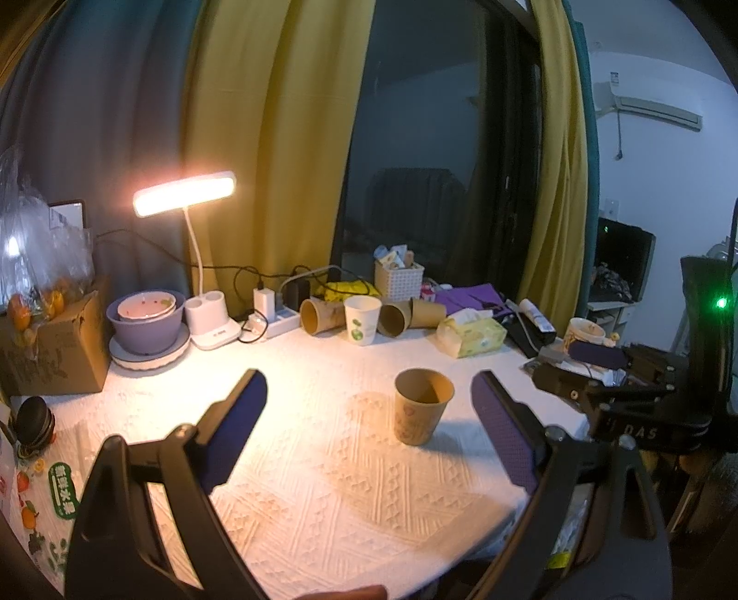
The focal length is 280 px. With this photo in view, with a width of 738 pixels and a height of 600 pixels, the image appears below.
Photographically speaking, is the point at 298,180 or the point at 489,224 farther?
the point at 489,224

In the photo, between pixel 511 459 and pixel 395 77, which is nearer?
pixel 511 459

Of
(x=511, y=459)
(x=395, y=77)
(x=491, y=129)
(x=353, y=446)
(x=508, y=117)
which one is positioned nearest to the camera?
(x=511, y=459)

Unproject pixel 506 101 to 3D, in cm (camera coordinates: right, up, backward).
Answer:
(61.9, 87.6, -91.5)

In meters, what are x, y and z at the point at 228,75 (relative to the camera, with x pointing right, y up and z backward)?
(-0.249, 0.400, -0.341)

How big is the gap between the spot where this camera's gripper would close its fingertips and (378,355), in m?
0.398

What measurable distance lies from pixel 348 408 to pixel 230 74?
603 millimetres

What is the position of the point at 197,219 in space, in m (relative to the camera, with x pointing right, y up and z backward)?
(-0.307, 0.143, -0.433)

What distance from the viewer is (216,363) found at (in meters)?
0.431

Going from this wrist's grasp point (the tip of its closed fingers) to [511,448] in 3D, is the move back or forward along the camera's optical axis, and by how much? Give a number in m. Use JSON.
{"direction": "back", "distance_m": 0.056}

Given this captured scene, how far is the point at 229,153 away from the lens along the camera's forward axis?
43.4 centimetres

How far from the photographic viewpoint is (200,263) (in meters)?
0.453

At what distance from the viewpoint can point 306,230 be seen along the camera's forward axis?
0.585m

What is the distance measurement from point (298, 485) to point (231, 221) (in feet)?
1.559

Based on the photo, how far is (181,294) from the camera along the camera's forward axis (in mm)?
461

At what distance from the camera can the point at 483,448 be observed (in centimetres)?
31.4

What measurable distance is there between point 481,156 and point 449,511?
128.9 cm

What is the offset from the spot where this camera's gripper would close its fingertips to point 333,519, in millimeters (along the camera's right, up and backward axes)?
(-33, -184, -86)

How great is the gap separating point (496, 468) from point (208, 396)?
0.408 metres

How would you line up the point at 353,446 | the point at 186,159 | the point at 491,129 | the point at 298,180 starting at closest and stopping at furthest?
the point at 353,446
the point at 186,159
the point at 298,180
the point at 491,129

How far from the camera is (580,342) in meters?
0.194

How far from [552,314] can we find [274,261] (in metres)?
1.122

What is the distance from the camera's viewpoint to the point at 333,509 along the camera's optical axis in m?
0.228

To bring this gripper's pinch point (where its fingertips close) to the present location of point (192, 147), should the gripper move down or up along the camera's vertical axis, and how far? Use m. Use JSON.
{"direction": "up", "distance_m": 0.292}

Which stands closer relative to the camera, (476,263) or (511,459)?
(511,459)

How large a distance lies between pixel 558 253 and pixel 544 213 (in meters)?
0.181

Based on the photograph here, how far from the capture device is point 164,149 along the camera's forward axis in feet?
1.119
